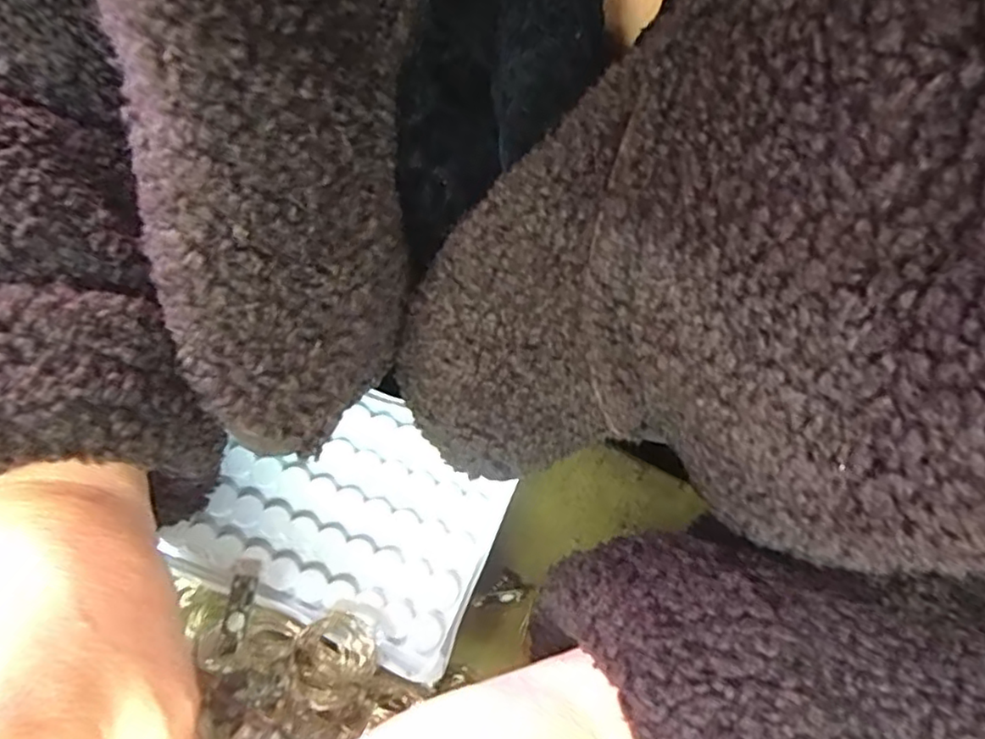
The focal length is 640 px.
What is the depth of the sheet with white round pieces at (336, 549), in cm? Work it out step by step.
Endpoints: (159, 533), (447, 666)
Physical span: about 12.3 cm
Span in pixels = sqrt((447 - 159)^2 + (666 - 533)^2) = 317 px
Distance from the camera = focal length * physical span / span in pixels = 640 * 12.3 / 317 = 24.8 cm
